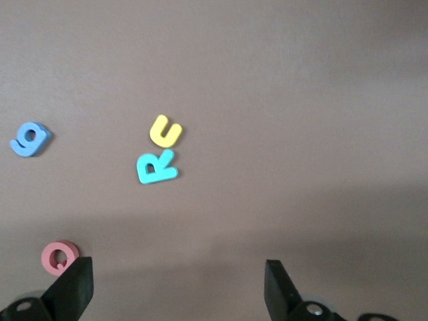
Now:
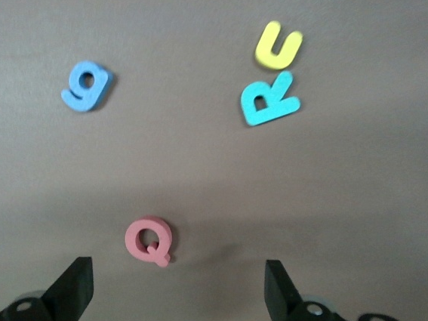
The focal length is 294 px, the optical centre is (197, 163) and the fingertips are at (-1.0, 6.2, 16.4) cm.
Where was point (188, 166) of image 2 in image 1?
[96, 206]
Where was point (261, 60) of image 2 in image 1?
[153, 139]
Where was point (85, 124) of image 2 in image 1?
[26, 165]
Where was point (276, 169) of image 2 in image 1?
[159, 216]
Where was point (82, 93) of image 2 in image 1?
[26, 143]
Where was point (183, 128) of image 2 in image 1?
[95, 179]
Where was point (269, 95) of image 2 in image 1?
[157, 164]
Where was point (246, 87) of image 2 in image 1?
[140, 156]
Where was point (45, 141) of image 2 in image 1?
out of view
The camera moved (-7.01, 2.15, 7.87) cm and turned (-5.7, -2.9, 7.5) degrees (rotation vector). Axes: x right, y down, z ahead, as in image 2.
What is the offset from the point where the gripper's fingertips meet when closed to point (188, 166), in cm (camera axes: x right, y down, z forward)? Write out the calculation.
Match in image 1: (96, 206)
Lens distortion: small
With the camera's turn undone = (96, 206) rotated by (5.7, 2.9, -7.5) degrees = (118, 188)
Shift in x = 118 - 188 = -70 px
Pixels from centre = 118 - 197 = -79 px
Depth = (focal length · move right - pixels from centre · move ahead) / shift = (294 · (-7.01) - (-79) · 7.87) / (-70) = (-2060.94 - (-621.73)) / (-70) = -1439.21 / (-70) = 20.6 cm
Right of the camera = (x - centre x) · depth / focal length = (188 - 197) · 20.6 / 294 = -0.6 cm
Down from the camera = (y - centre y) · depth / focal length = (166 - 163) · 20.6 / 294 = 0.2 cm
From the fingertips = (right, down, depth) - fingertips = (-0.6, 0.2, 20.6) - (-1.0, 6.2, 16.4) = (0.4, -6.0, 4.2) cm
Would the fingertips close on that exact spot? no
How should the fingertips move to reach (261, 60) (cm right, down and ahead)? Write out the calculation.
Match in image 1: (153, 139)
Lens distortion: small
With the camera's turn undone = (153, 139) rotated by (5.7, 2.9, -7.5) degrees = (163, 115)
Shift in x = 163 - 261 = -98 px
Pixels from centre = 163 - 197 = -34 px
Depth = (focal length · move right - pixels from centre · move ahead) / shift = (294 · (-7.01) - (-34) · 7.87) / (-98) = (-2060.94 - (-267.58)) / (-98) = -1793.36 / (-98) = 18.3 cm
Right of the camera = (x - centre x) · depth / focal length = (261 - 197) · 18.3 / 294 = 4.0 cm
Down from the camera = (y - centre y) · depth / focal length = (60 - 163) · 18.3 / 294 = -6.4 cm
From the fingertips = (right, down, depth) - fingertips = (4.0, -6.4, 18.3) - (-1.0, 6.2, 16.4) = (5.0, -12.6, 1.9) cm
Would the fingertips close on that exact spot? no
